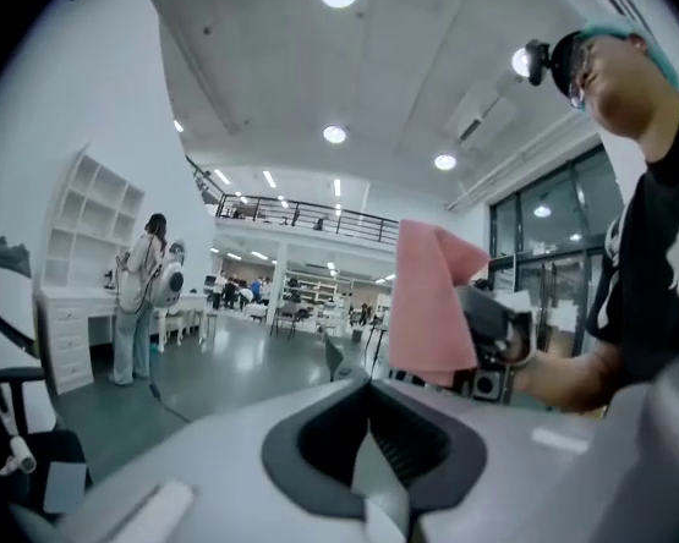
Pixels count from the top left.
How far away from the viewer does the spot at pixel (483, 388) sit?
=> 0.13 m
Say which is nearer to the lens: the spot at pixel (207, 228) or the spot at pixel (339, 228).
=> The spot at pixel (207, 228)
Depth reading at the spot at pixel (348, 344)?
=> 4.55 m
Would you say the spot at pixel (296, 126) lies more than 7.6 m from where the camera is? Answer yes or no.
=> No
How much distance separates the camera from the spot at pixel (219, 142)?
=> 5.89 m
